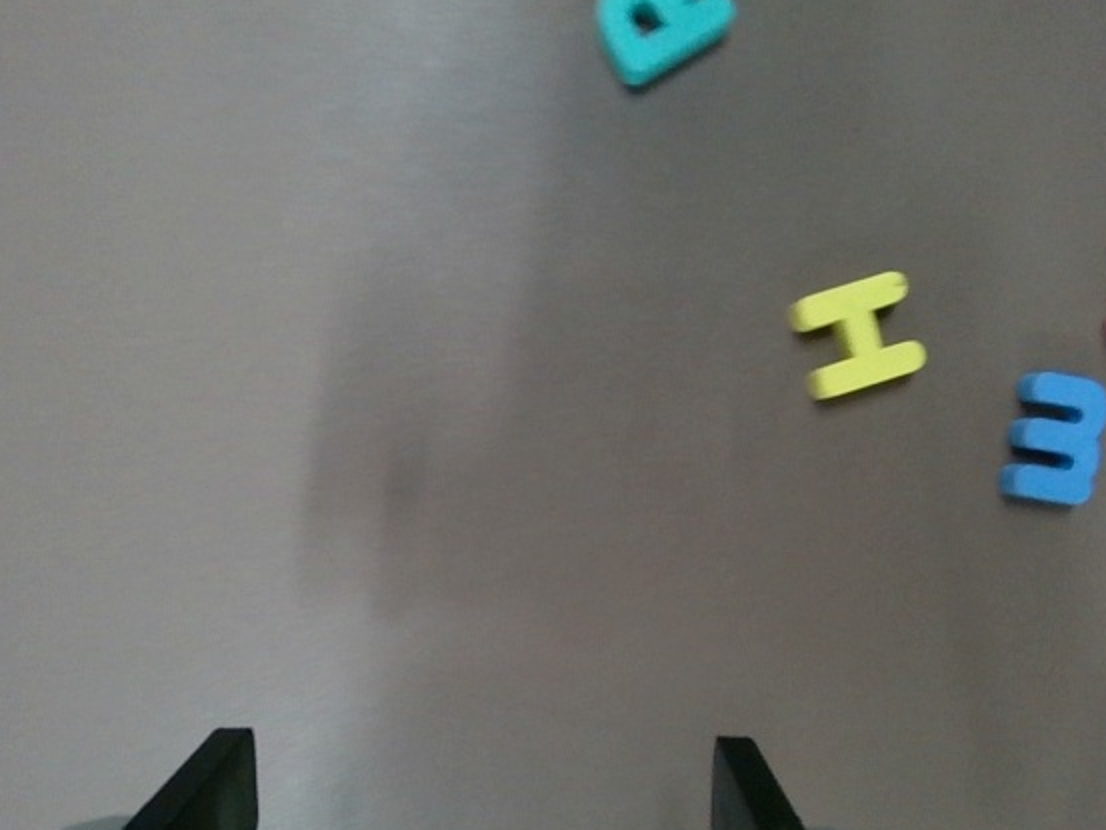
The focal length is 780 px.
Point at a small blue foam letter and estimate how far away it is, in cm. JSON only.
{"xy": [655, 31], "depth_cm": 21.0}
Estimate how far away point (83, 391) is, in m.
0.211
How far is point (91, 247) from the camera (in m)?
0.209
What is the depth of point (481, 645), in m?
0.223
